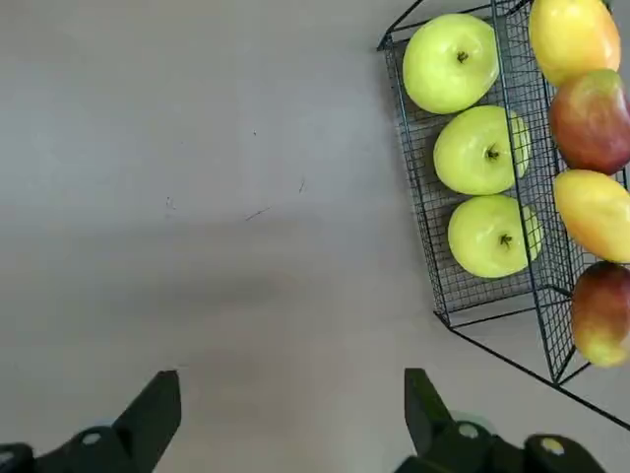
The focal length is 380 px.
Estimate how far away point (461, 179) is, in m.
0.46
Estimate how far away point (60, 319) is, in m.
0.57
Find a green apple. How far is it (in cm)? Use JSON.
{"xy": [473, 162], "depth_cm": 44.5}
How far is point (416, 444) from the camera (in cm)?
11.9
